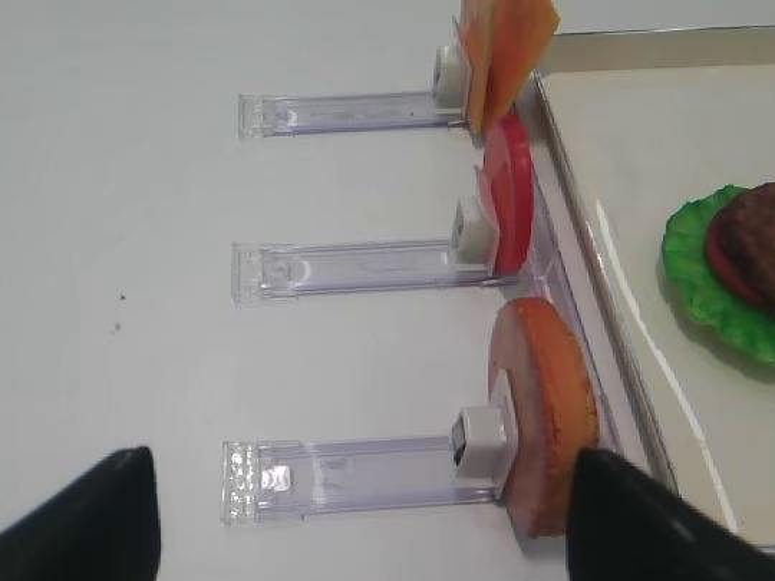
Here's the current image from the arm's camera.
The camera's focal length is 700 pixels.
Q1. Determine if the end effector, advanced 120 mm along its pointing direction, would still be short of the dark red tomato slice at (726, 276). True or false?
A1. True

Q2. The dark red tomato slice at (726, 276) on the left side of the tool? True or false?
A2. False

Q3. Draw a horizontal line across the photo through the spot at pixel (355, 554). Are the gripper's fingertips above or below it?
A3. Above

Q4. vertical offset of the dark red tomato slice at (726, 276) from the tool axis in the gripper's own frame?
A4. Down 44 mm

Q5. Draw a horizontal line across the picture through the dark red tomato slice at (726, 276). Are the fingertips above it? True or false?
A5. False

